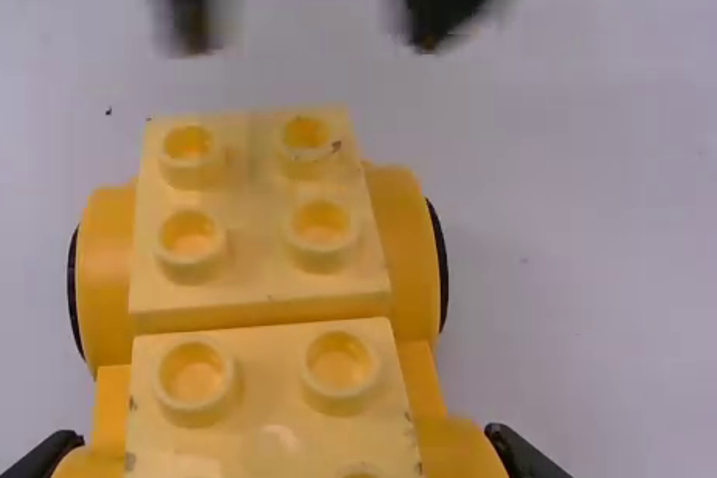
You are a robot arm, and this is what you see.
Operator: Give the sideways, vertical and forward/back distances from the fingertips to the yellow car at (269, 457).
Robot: 0.1cm left, 2.5cm up, 2.3cm back
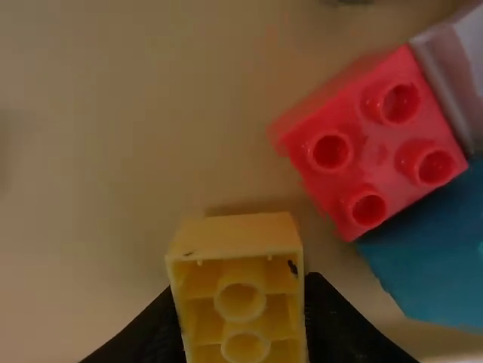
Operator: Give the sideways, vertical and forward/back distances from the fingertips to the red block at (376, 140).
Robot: 2.7cm right, 5.4cm up, 1.0cm back
